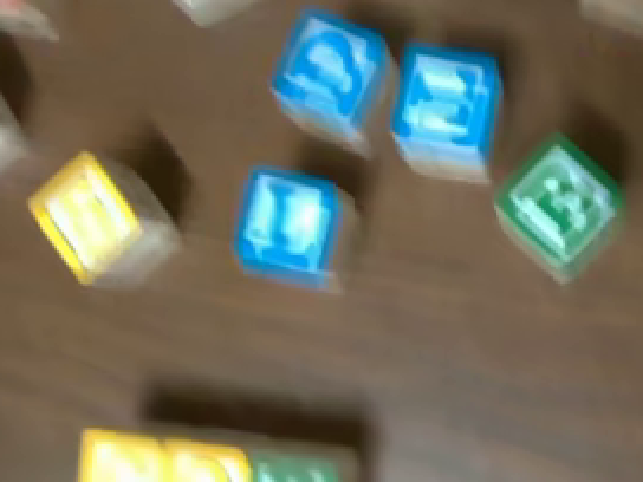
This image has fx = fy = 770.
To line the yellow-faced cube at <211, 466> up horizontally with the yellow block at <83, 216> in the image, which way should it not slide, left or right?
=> right
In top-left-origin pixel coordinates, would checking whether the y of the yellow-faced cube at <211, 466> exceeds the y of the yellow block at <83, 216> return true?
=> yes
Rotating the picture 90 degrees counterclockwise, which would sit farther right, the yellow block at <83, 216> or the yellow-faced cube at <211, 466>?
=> the yellow-faced cube
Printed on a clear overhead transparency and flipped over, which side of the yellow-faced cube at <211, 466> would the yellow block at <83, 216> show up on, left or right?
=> right
